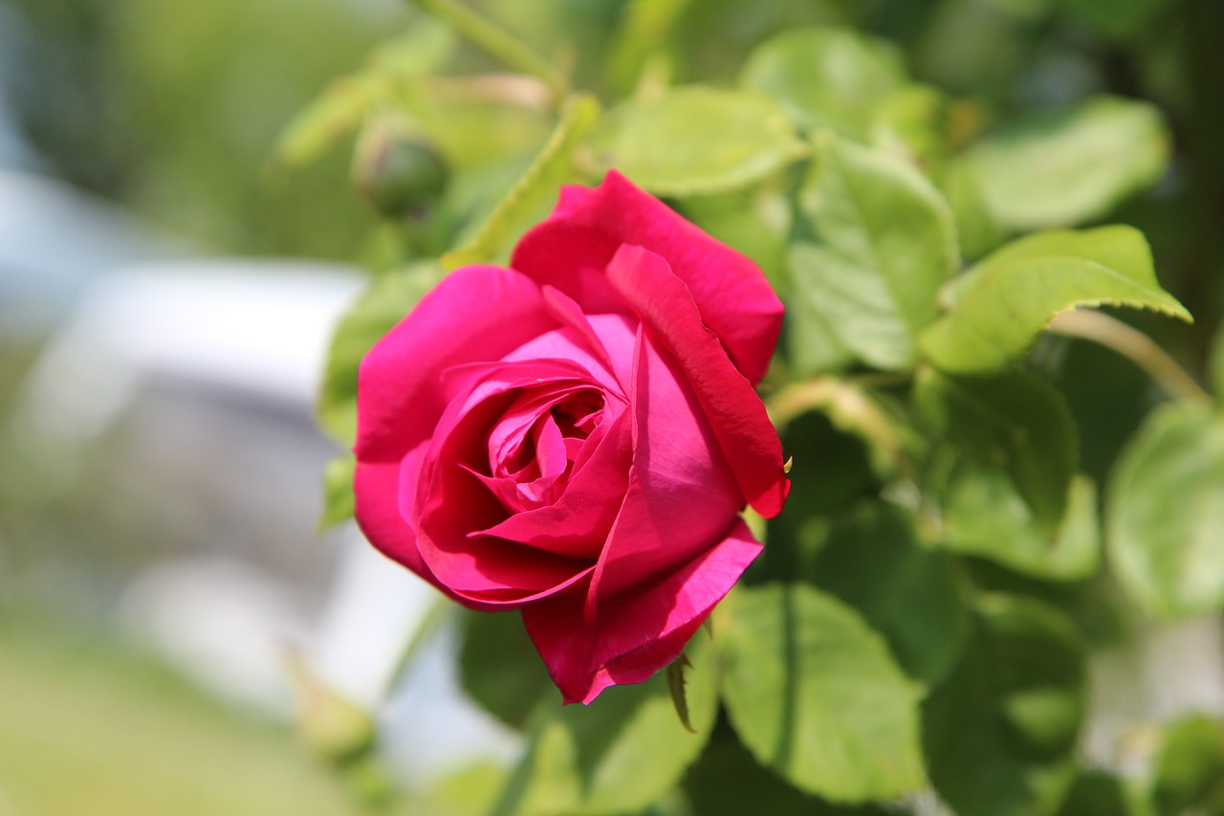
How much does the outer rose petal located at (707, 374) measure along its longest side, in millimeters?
44 millimeters
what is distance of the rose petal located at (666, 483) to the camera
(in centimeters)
21.0 centimeters
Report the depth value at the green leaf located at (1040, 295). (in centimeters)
23.8 centimeters
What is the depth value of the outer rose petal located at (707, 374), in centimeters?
20.9 centimeters
